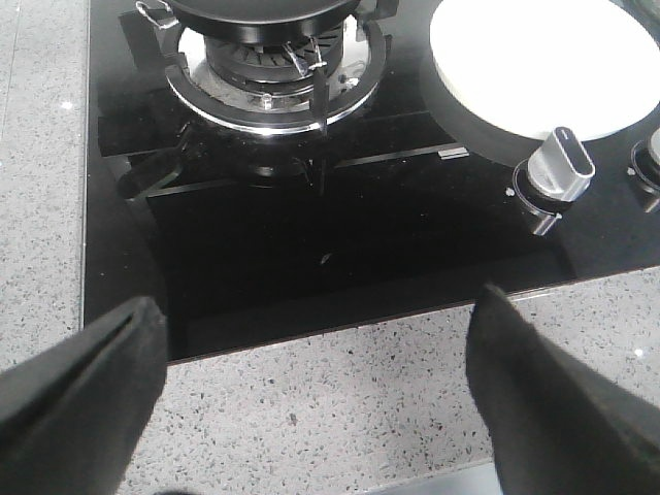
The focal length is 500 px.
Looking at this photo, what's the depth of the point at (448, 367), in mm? 292 mm
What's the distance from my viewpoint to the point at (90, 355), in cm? 7.9 cm
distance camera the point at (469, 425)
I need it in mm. 275 mm
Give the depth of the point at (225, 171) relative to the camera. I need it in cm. 35.6 cm
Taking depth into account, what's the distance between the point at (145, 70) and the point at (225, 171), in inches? 4.2 in
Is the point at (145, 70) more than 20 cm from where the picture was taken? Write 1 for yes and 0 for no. 1
